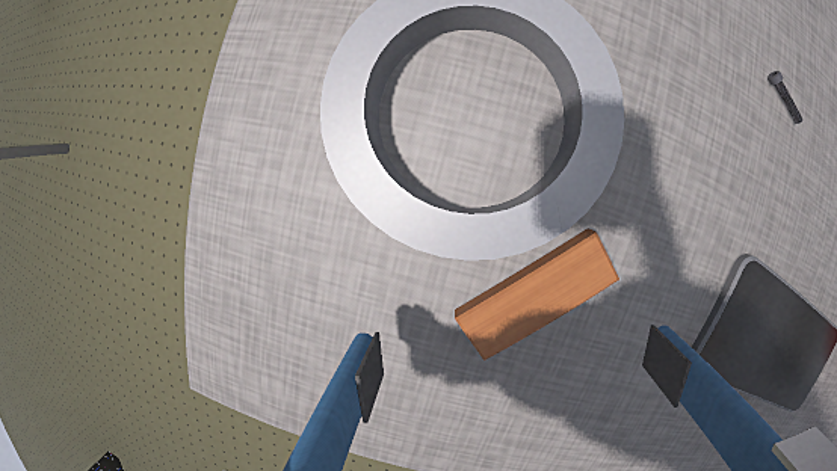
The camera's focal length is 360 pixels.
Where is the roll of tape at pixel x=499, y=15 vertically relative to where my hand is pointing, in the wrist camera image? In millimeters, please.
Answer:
up 120mm
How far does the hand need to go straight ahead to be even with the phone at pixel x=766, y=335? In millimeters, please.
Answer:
27mm
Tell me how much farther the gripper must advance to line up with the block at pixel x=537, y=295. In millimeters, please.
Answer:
24mm
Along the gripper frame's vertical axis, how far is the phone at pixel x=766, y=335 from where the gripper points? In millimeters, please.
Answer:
down 16mm
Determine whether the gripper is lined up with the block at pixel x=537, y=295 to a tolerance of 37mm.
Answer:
yep
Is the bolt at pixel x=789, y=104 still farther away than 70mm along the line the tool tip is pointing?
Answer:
nope
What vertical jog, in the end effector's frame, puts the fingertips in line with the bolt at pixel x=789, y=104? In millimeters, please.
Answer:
up 113mm
